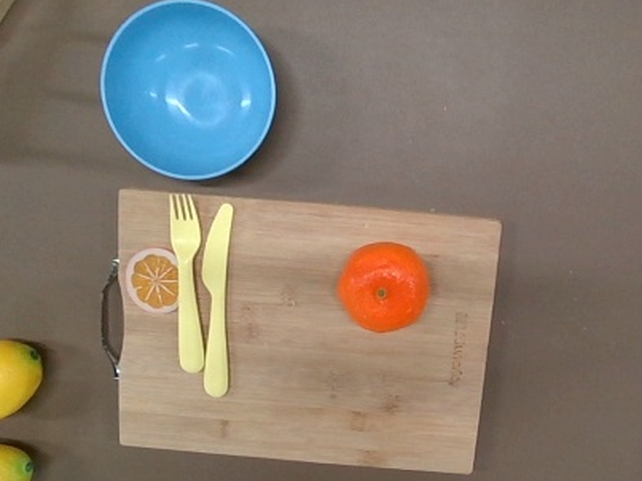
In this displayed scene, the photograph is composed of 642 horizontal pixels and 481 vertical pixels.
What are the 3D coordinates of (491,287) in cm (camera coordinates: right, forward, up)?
(14.9, 52.5, -4.1)

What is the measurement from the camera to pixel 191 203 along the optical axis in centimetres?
54.3

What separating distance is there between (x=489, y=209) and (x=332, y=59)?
18.5 cm

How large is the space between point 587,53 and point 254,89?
0.279 meters

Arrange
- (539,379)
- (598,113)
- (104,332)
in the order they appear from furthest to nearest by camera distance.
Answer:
(104,332)
(539,379)
(598,113)

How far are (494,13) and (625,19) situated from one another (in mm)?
110

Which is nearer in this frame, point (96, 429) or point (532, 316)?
point (532, 316)

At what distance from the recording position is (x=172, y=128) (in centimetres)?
53.4

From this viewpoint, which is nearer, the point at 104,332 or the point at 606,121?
the point at 606,121

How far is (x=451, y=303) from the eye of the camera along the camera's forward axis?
0.531 metres

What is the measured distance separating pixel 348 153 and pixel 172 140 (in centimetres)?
14.5

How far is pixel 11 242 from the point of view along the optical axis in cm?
58.7

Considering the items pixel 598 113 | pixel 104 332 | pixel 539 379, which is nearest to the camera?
pixel 598 113

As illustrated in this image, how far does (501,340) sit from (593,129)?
201 millimetres

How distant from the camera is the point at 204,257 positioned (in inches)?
21.64

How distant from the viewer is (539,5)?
1.652 feet

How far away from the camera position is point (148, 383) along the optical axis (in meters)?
0.576

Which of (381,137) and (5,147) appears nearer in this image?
(381,137)

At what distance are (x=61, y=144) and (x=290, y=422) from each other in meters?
0.318

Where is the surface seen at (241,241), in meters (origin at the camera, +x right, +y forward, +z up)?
(-0.067, 0.547, -0.001)

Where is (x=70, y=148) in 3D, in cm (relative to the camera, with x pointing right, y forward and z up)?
(-21.5, 56.8, 7.9)

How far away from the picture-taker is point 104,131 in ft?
1.847

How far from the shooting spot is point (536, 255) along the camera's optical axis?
1.738 feet
